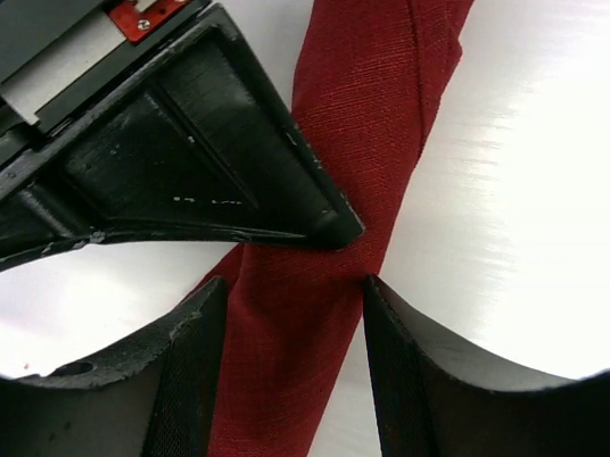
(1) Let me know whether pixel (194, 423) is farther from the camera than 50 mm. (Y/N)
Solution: Y
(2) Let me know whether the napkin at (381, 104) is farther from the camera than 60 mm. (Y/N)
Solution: Y
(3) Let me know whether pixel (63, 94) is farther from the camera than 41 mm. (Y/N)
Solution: Y
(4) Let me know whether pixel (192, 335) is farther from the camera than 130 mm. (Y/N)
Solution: N
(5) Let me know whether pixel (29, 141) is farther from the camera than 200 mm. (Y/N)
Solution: N
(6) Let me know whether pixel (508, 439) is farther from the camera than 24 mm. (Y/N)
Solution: Y
